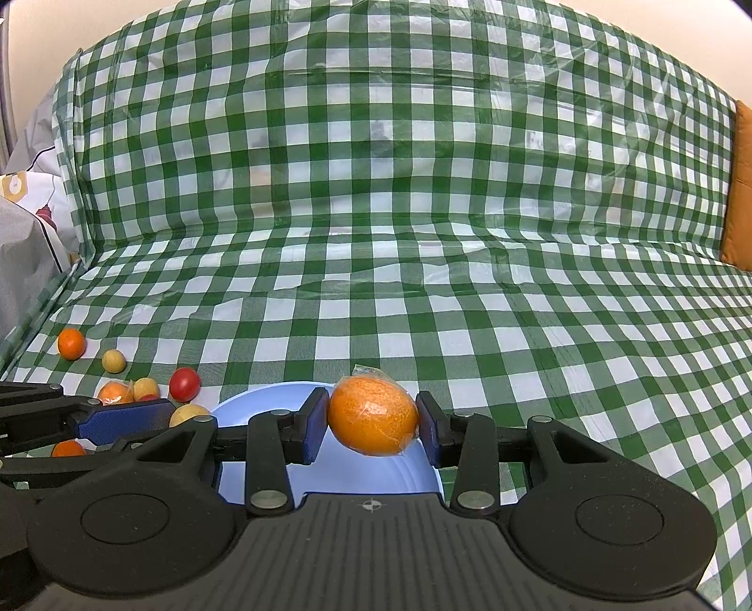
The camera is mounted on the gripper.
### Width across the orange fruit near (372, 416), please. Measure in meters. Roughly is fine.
0.03 meters

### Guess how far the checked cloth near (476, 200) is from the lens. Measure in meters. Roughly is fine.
0.53 meters

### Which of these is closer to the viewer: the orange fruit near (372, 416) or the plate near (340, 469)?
The orange fruit

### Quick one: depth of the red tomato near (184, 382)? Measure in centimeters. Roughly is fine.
29 centimeters

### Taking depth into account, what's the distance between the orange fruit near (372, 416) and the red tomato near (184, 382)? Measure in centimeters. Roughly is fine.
25 centimeters

